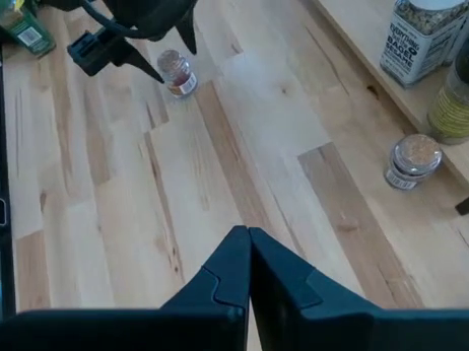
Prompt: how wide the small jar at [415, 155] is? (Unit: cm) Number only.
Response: 4.0

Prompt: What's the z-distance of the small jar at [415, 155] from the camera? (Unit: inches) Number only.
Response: 11.6

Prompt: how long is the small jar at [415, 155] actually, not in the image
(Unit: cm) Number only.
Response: 5.8

